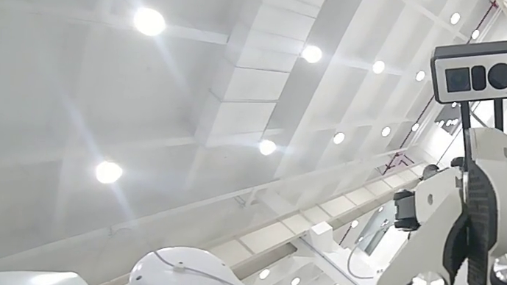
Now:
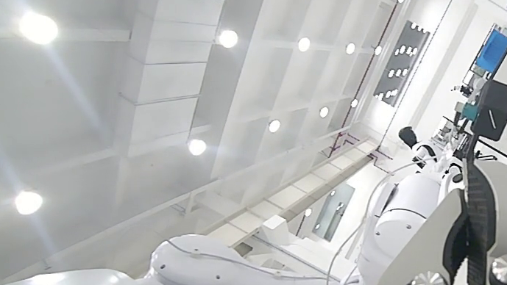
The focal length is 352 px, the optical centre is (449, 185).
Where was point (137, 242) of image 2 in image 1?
[197, 226]
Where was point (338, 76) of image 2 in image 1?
[404, 101]
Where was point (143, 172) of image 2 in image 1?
[209, 165]
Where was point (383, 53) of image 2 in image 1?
hidden
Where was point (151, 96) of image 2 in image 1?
[230, 97]
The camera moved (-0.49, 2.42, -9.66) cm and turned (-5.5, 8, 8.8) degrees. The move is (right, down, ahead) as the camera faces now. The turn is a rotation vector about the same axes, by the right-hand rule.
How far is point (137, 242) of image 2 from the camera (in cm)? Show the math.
In image 1: (197, 226)
Lens distortion: too large to triangulate
Depth by eye ≈ 357.1 cm
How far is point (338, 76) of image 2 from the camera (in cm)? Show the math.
In image 1: (404, 101)
Lens distortion: small
Without the rotation = (404, 101) rotated by (5.5, -8, -8.8) degrees = (335, 74)
Parallax in x = 335 - 338 = -3 px, too small to triangulate
Depth by eye ≈ 558.7 cm
